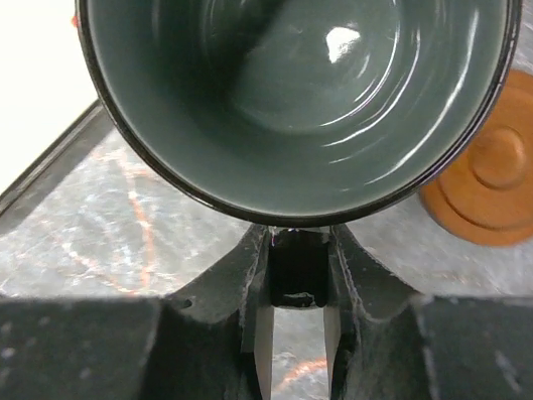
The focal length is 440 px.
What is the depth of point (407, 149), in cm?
11.0
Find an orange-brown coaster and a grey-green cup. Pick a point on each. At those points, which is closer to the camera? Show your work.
Orange-brown coaster: pixel (495, 198), depth ≈ 26.8 cm
Grey-green cup: pixel (299, 48), depth ≈ 15.6 cm
Compare the depths: 15.6 < 26.8
Closer: grey-green cup
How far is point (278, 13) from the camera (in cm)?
15.1
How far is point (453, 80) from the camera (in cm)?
10.8
